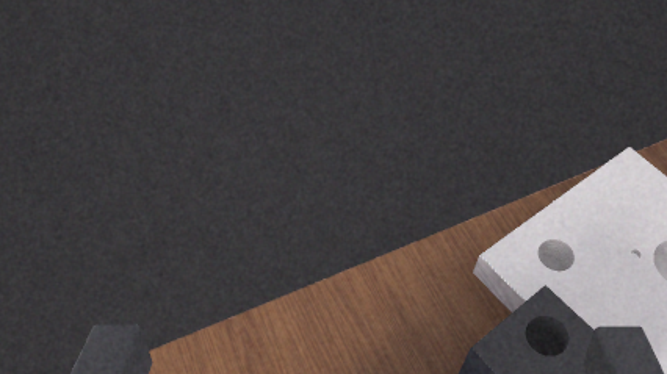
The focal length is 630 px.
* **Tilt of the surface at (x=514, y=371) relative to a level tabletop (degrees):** 0 deg
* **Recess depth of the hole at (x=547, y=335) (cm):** 1.7 centimetres
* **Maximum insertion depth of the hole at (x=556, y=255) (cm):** 2.3 centimetres
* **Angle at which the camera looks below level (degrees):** 54 deg
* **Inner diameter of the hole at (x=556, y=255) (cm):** 2.6 centimetres
